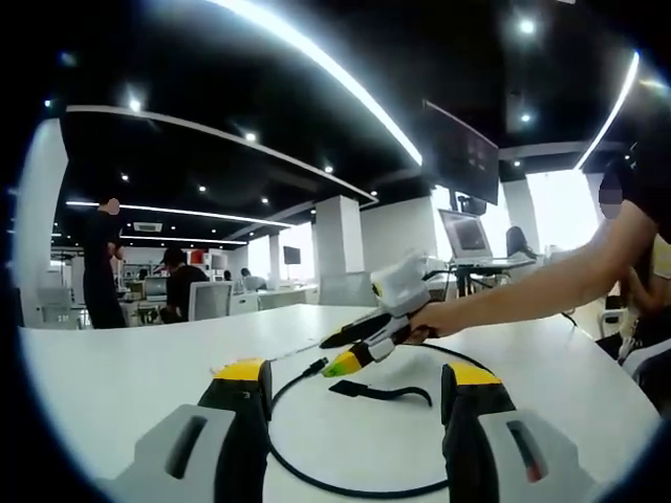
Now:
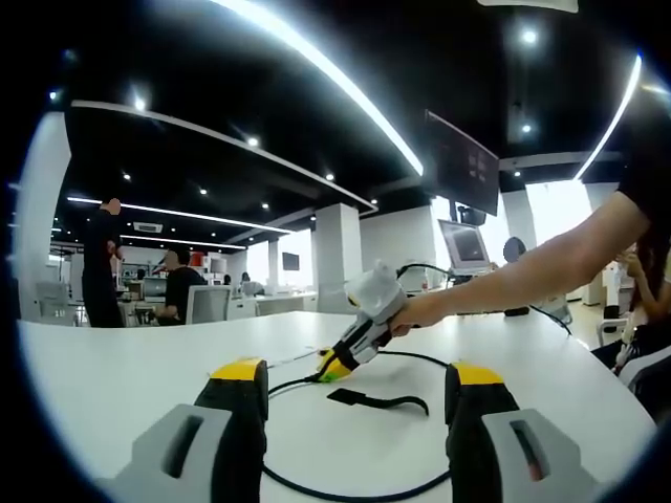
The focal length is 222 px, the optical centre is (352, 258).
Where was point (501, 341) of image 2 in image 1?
[505, 334]
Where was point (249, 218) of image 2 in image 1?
[248, 213]
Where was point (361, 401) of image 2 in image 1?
[363, 393]
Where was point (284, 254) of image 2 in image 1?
[285, 248]
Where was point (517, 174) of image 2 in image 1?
[517, 164]
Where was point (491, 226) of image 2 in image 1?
[491, 216]
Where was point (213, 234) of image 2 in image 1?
[213, 230]
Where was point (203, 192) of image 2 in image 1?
[202, 189]
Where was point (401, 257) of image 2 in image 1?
[401, 247]
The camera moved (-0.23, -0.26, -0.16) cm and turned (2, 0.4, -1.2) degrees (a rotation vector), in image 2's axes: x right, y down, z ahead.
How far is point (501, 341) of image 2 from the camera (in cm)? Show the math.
Same point in image 1: (505, 334)
Lens distortion: too large to triangulate
Depth by eye: about 37.7 cm
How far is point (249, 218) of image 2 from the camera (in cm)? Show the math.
Same point in image 1: (248, 213)
Lens distortion: too large to triangulate
Depth by eye: about 510.0 cm
